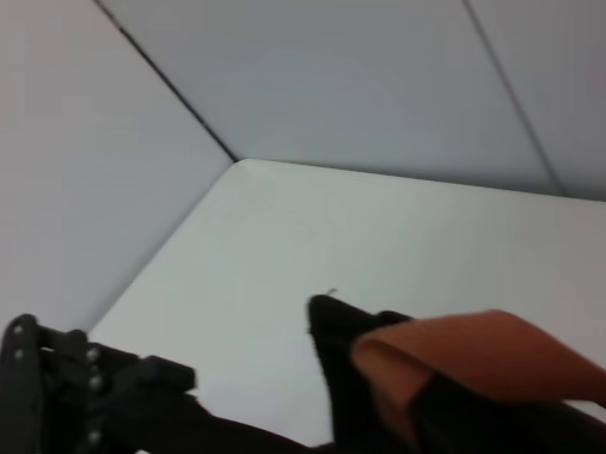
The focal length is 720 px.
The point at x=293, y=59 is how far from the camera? I'd estimate 0.569 metres.
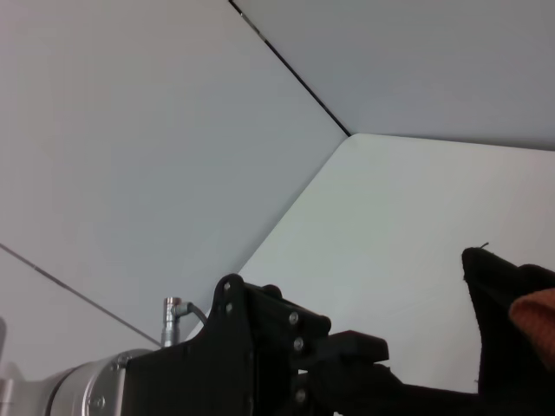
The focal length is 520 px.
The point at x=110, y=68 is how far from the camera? I'd estimate 0.613 metres.
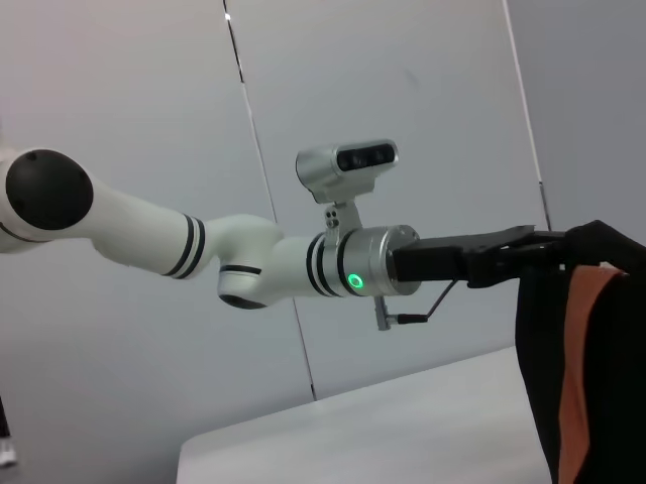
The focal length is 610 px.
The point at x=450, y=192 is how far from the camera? I'd estimate 0.897 metres.
